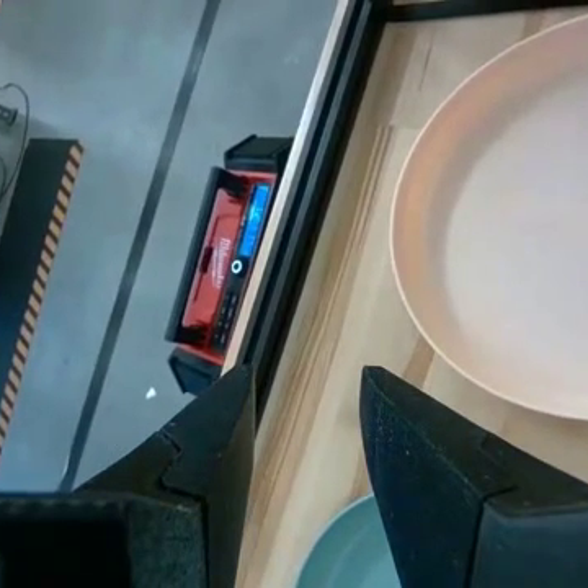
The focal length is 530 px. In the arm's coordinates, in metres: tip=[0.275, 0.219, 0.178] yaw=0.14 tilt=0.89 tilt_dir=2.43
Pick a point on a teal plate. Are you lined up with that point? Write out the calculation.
Teal plate: pixel (351, 557)
Spot straight below the gripper: (542, 420)
Gap right in the image ~ -0.104 m
Gap up in the image ~ -0.070 m
Image right, in the arm's axes = (cos(yaw), sin(yaw)) = (cos(0.14), sin(0.14)) = (0.990, 0.140)
Image up, in the arm's axes = (-sin(yaw), cos(yaw)) = (-0.140, 0.990)
Move = gap right * image right + gap up * image up = -0.104 * (0.990, 0.140) + (-0.070) * (-0.140, 0.990) = (-0.093, -0.084) m
New position = tip + move = (0.275, 0.219) + (-0.093, -0.084) = (0.182, 0.135) m
Distance to move = sqrt((-0.093)**2 + (-0.084)**2) = 0.125 m
Lined up (within 0.02 m)? 0.125 >= 0.02, so no
